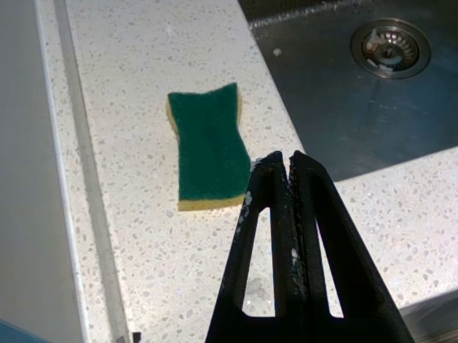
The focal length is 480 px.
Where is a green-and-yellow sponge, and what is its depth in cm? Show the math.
Position in the image: (210, 145)
Edge pixels: (179, 150), (244, 143)
Apparent size = sqrt((244 - 179)^2 + (150 - 143)^2) = 65 px
True size: about 5.0 cm
Distance = focal length * true size / apparent size = 480 * 5.0 / 65 = 36.9 cm
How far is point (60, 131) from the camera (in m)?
0.34
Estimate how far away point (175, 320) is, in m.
0.30
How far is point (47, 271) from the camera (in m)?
0.24
